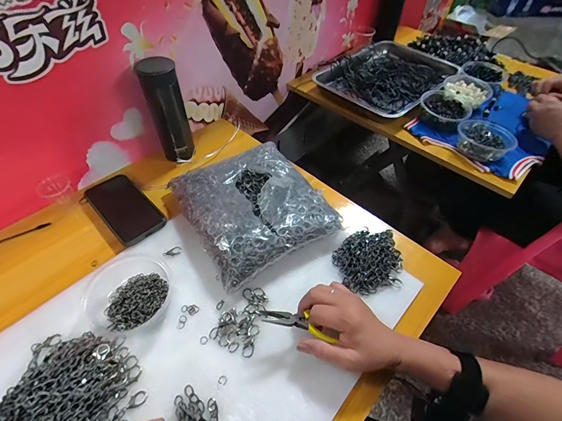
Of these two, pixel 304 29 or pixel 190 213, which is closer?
pixel 190 213

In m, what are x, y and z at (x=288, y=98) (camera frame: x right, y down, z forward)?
(0.023, -0.327, 0.891)

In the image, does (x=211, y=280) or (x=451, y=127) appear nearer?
(x=211, y=280)

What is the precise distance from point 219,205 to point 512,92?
31.58 inches

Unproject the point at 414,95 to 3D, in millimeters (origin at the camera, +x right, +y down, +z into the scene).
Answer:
(341, -294, 782)

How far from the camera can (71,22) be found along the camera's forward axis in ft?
1.489

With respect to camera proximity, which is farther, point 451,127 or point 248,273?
point 451,127

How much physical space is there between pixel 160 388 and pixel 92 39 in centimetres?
52.4

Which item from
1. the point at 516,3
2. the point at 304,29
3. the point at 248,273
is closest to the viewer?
the point at 248,273

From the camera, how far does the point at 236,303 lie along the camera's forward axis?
17.61 inches

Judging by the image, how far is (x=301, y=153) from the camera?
1146mm

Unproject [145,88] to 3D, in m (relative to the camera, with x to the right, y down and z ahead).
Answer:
(-0.244, -0.220, 0.548)

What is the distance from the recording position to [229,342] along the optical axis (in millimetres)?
412

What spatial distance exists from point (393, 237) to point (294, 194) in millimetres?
196

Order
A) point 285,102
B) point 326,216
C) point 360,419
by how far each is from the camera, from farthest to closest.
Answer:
1. point 285,102
2. point 326,216
3. point 360,419

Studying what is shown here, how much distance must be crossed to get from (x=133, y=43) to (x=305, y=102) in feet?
1.613

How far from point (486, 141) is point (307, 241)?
18.34 inches

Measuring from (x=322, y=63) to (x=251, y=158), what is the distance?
44.6 centimetres

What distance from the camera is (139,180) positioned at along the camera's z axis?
62.9cm

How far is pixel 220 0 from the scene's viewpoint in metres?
0.599

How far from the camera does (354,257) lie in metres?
0.481

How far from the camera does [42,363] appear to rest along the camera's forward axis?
381 millimetres

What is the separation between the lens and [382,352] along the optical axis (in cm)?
35.9
